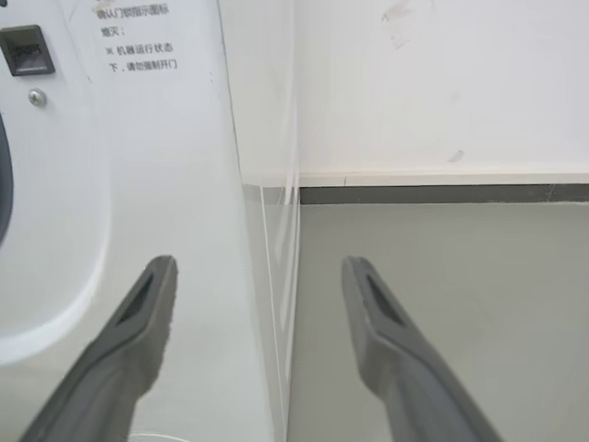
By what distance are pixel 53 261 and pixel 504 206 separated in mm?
848

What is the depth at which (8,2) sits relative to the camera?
0.583 feet

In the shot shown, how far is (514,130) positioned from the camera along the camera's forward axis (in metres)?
0.805

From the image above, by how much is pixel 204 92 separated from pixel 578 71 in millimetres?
778

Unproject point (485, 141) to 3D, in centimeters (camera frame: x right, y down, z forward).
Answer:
(35.3, -14.7, 82.1)

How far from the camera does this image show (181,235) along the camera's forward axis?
0.746 ft

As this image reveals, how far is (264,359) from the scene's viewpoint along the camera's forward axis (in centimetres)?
30.2

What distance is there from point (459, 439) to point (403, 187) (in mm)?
859

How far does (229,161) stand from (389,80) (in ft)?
2.134

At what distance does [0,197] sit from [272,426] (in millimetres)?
281

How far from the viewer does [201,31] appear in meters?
0.165

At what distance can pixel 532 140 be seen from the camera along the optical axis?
0.811 meters

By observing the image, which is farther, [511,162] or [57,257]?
[511,162]

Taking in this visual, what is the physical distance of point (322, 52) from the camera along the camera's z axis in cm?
76.0

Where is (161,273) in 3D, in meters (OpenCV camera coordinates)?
(-0.032, 0.013, 0.098)

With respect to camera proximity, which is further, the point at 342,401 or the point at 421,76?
the point at 421,76

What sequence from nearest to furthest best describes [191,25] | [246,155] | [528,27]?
1. [191,25]
2. [246,155]
3. [528,27]

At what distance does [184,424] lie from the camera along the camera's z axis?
0.365m

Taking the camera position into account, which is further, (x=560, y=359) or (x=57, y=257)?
(x=560, y=359)

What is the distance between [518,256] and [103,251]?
73.1cm

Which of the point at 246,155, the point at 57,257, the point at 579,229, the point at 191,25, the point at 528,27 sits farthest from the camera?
the point at 579,229

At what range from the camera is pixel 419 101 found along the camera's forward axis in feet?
2.604

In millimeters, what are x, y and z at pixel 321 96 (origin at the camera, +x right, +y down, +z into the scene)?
(48, -233, 805)
